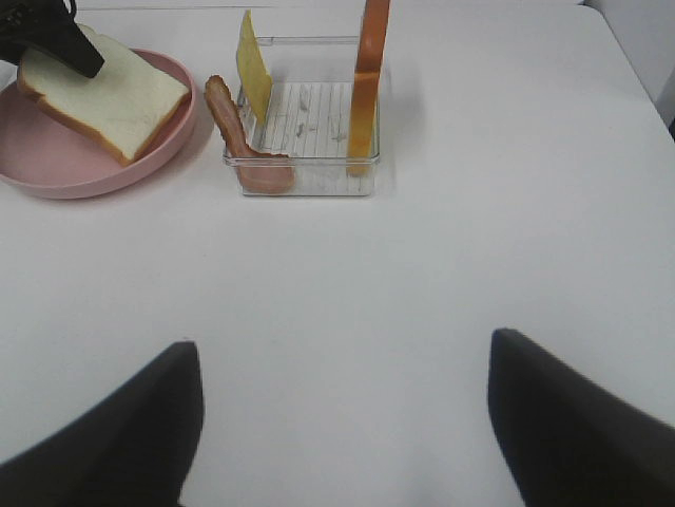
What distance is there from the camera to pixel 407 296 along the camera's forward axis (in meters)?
0.402

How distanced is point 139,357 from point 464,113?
378 millimetres

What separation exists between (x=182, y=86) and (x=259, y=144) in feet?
0.330

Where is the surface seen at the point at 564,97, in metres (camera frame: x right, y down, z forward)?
(0.234, -0.141, 0.549)

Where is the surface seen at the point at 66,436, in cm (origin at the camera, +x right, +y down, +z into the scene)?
(-4.1, 3.0, 8.0)

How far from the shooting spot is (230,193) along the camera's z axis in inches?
18.72

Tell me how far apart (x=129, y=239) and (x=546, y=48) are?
49.5 cm

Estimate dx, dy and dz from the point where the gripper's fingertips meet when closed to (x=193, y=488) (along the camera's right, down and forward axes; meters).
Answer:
(-0.087, 0.121, 0.200)

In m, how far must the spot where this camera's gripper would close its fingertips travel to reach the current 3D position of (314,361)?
0.256

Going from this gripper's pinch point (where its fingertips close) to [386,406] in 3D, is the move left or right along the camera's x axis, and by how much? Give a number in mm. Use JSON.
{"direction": "right", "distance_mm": 32}

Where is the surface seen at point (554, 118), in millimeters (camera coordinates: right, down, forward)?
(215, -115, 529)

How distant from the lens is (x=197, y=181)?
19.15 inches

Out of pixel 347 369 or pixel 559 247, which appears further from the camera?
pixel 559 247

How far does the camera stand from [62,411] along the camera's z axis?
35.2 cm

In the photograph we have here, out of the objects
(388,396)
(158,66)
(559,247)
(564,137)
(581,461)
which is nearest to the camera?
(581,461)

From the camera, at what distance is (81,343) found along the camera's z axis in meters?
0.383

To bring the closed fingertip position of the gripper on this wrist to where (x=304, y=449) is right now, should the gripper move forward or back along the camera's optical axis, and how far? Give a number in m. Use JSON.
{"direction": "forward", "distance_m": 0.212}

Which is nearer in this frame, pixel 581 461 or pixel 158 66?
pixel 581 461

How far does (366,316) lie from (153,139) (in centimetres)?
27.8

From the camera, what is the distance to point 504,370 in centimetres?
11.0

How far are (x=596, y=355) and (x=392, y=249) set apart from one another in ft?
0.537

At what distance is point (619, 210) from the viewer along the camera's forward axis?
1.477 ft

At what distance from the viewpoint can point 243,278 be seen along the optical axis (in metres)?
0.416

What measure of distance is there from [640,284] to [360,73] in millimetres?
267

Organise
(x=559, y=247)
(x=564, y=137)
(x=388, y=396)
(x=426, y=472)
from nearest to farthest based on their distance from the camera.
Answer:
(x=426, y=472) < (x=388, y=396) < (x=559, y=247) < (x=564, y=137)

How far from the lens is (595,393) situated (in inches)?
3.52

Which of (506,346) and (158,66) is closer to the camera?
(506,346)
